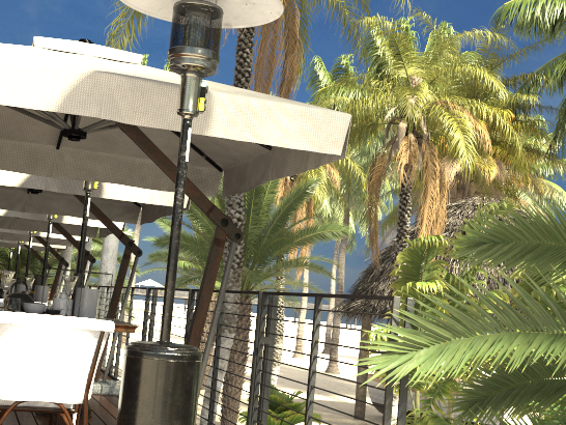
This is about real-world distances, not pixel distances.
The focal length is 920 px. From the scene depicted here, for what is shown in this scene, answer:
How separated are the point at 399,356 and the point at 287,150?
212 centimetres

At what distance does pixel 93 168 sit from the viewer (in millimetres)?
6428

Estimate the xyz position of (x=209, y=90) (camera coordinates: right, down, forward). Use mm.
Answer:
(-339, -565, 4269)

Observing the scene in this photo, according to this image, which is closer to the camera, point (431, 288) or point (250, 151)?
point (250, 151)

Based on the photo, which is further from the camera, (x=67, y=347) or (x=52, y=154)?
(x=52, y=154)

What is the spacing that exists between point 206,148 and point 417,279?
7.34m

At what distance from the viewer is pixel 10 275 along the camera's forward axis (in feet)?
17.0

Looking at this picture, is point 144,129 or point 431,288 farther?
point 431,288

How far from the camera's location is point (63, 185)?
7.33 m

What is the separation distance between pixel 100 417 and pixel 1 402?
2.35m

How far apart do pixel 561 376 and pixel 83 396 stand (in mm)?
2671

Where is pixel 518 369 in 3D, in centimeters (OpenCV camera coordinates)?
(138, 92, 537)

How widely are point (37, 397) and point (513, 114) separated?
85.6ft

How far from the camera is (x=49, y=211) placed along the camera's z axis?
31.5 ft

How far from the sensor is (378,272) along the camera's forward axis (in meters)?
23.3

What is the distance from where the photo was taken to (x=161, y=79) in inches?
173

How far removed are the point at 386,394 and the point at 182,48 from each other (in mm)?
1579

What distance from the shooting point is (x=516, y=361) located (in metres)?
3.39

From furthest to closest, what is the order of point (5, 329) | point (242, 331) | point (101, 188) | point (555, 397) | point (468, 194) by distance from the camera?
point (468, 194) → point (242, 331) → point (101, 188) → point (555, 397) → point (5, 329)

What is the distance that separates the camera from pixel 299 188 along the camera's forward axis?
19.8 meters

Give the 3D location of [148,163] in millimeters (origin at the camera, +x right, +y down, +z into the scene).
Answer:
(-957, -351, 6554)

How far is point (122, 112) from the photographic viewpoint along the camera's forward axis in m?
4.13

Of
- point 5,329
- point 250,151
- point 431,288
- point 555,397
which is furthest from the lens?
point 431,288
